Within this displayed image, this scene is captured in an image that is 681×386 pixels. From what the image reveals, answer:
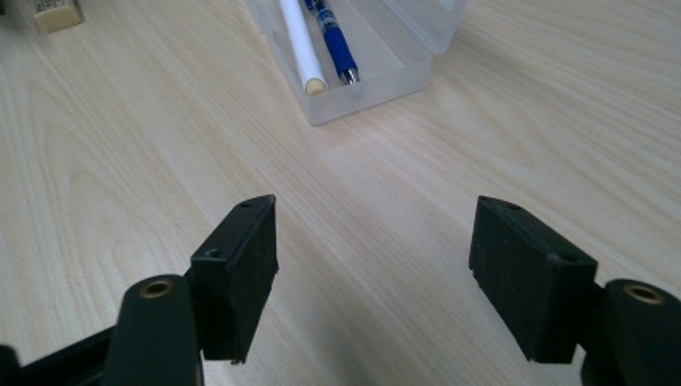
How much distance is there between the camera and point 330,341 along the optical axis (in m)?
0.126

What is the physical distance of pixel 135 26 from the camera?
0.239 meters

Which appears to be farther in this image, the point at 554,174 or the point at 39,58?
the point at 39,58

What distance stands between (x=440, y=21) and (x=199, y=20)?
0.542ft

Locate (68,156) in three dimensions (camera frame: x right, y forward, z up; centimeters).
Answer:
(-13.9, 17.7, 1.8)

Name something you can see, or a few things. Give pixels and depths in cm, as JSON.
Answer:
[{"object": "blue pen", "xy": [334, 41], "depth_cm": 20.1}, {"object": "white pen", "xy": [297, 44], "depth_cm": 19.9}]

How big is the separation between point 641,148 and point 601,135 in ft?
0.059

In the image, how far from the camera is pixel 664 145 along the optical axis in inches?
6.61

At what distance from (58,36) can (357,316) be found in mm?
270

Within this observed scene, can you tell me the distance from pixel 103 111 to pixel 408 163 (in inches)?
6.71

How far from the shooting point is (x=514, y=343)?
0.403 feet

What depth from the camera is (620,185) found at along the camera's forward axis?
156 millimetres

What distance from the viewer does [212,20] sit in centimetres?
23.9

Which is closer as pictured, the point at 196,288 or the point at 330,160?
the point at 196,288

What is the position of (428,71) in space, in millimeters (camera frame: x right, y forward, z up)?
(47, 185, 64)

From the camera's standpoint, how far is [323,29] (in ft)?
0.692

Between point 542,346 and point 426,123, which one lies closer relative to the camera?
point 542,346

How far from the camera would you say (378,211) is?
154 millimetres
